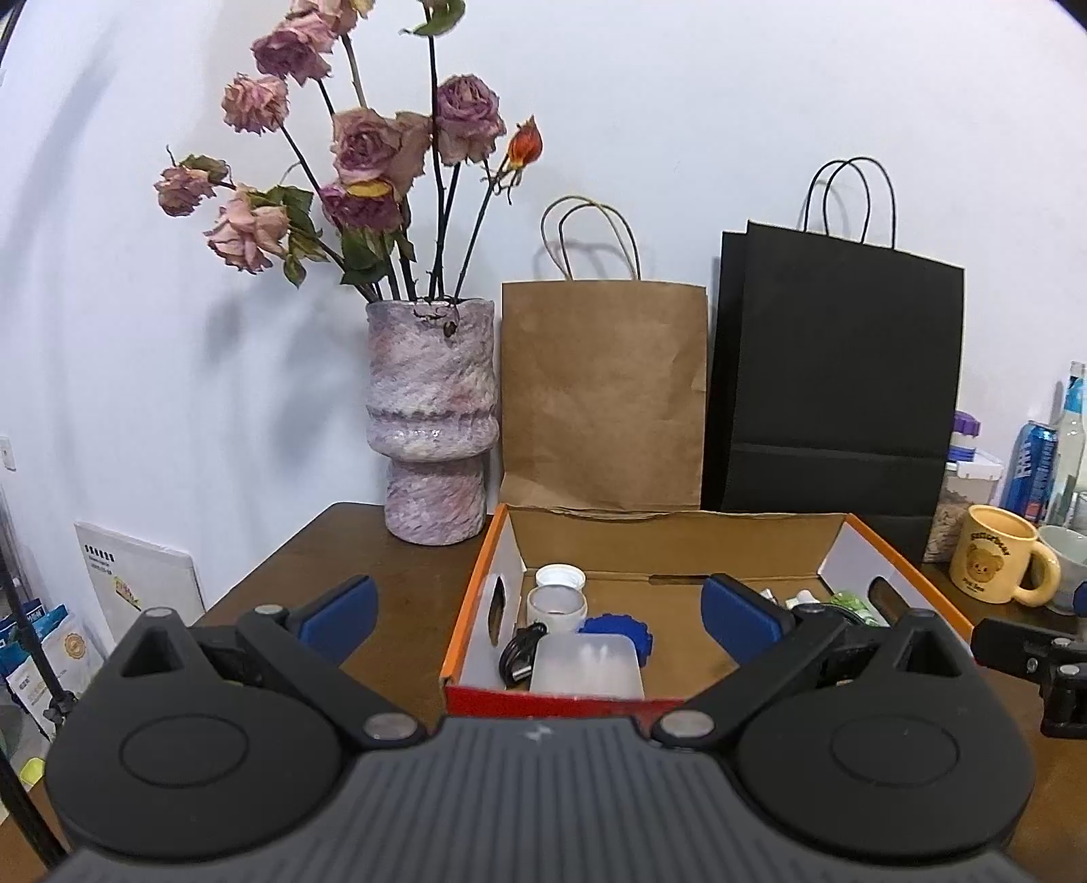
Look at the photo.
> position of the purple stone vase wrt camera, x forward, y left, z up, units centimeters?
[44.9, 9.8, 4.5]
